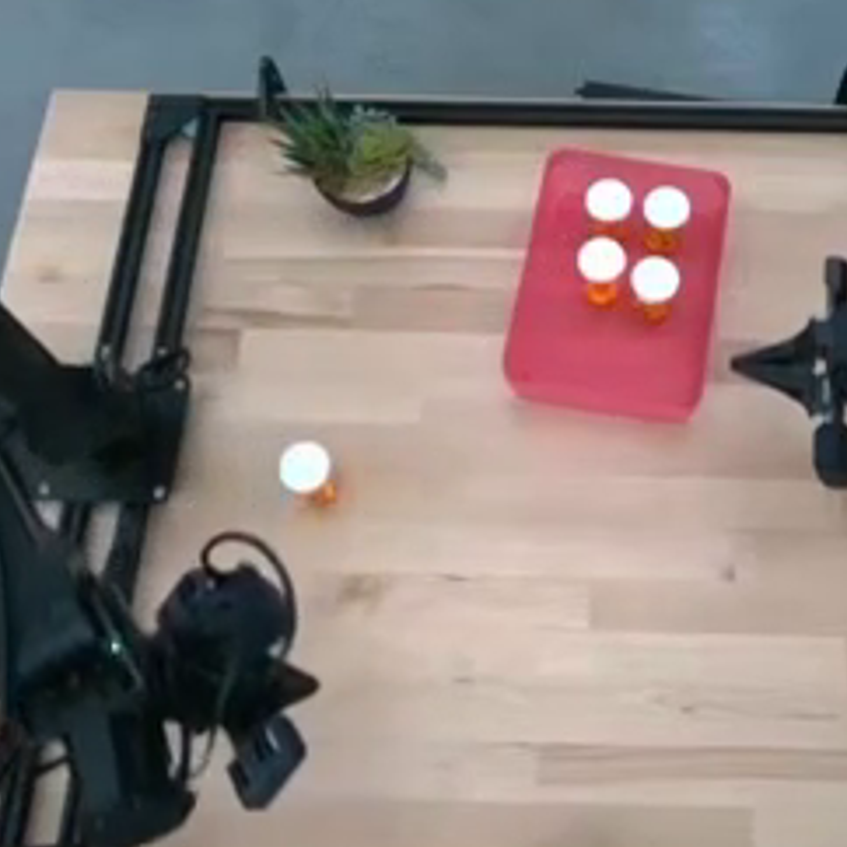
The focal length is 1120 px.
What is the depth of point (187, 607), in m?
0.815
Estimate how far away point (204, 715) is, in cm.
75.0
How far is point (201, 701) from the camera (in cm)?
74.1
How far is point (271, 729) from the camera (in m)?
0.736
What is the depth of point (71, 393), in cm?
88.2
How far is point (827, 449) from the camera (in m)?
0.867
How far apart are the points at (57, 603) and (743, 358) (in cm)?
54.3
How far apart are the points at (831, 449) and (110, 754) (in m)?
0.536
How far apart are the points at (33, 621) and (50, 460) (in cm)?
30.2
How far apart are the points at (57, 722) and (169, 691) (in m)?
0.082
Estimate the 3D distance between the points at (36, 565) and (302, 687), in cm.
25.1
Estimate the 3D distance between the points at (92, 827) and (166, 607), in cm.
20.9
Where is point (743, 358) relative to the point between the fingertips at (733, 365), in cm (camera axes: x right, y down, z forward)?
0.8, -0.6, -0.7
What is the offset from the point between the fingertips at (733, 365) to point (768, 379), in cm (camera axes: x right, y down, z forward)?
2.7, 1.0, -1.9
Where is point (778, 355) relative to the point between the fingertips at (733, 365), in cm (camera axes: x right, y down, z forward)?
3.6, -1.0, -1.8
